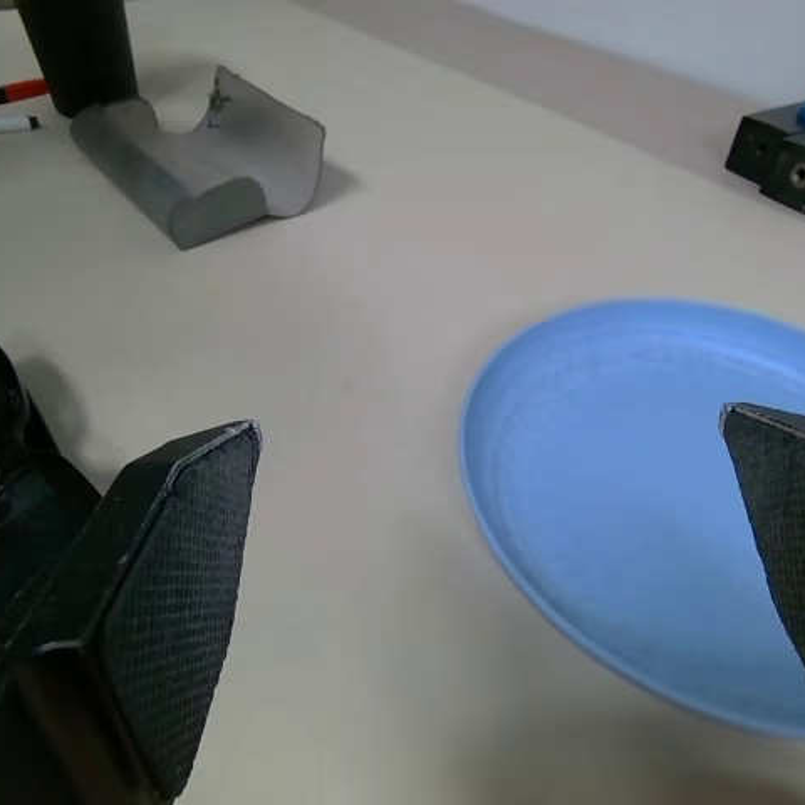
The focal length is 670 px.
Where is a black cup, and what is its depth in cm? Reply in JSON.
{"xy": [81, 49], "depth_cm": 44.4}
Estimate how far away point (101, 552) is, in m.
0.063
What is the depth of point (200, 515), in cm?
7.7
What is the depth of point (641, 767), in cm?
17.3
